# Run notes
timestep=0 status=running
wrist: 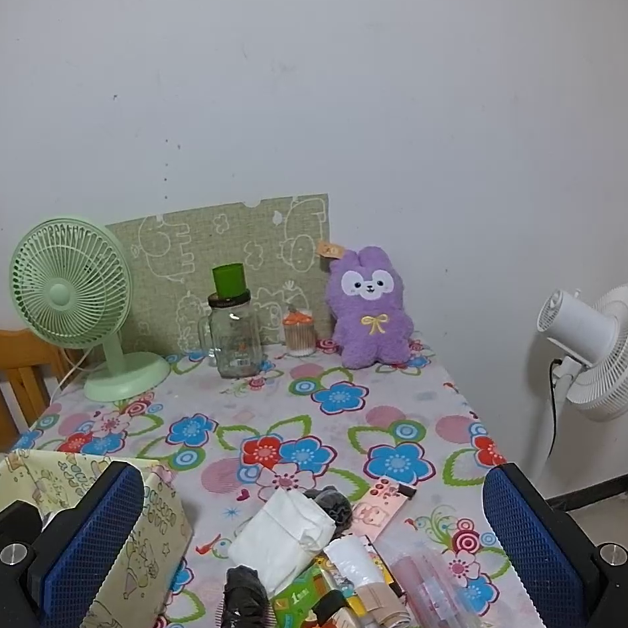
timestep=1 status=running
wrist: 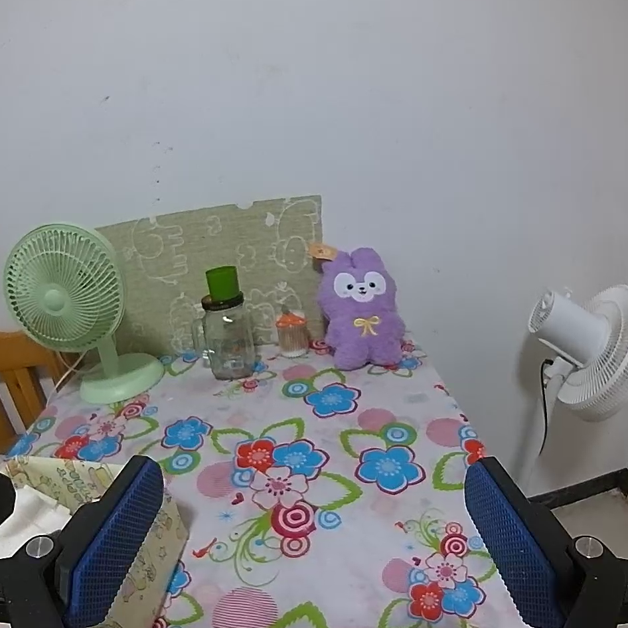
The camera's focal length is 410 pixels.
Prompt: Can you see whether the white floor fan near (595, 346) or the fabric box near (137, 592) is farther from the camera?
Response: the white floor fan

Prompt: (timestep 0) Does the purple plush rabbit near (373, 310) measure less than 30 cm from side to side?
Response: yep

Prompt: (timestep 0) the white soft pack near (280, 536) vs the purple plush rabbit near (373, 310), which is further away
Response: the purple plush rabbit

